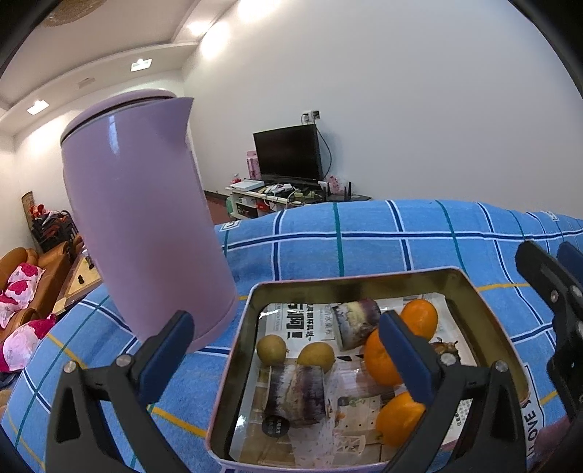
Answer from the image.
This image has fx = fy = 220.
Checking the surface at (114, 136) against the surface at (307, 119), the one with less depth is the surface at (114, 136).
Straight-line distance, the surface at (392, 163) to the surface at (399, 418): 145.8 cm.
In camera coordinates, the surface at (421, 82) has a depth of 81.5 cm.
